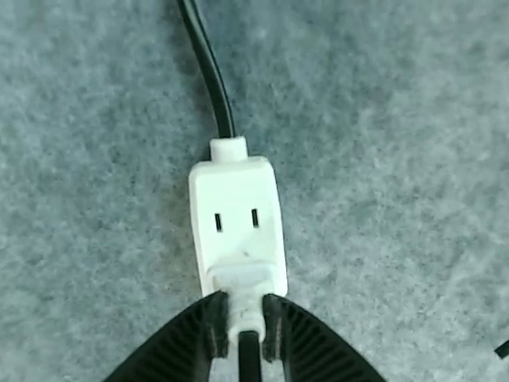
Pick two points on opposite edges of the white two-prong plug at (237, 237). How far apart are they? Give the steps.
Actual size ≈ 5.3 cm
Endpoints: (227, 138), (248, 330)
Apparent size = sqrt((248 - 227)^2 + (330 - 138)^2) = 193 px
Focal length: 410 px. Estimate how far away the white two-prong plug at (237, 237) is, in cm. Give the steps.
Depth = focal length * actual size / apparent size = 410 * 5.3 / 193 = 11.3 cm
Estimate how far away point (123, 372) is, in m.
0.09
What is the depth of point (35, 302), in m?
0.14
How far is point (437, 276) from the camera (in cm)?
13.4
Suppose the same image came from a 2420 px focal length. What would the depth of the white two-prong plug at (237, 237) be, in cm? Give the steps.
Depth = focal length * actual size / apparent size = 2420 * 5.3 / 193 = 66.5 cm
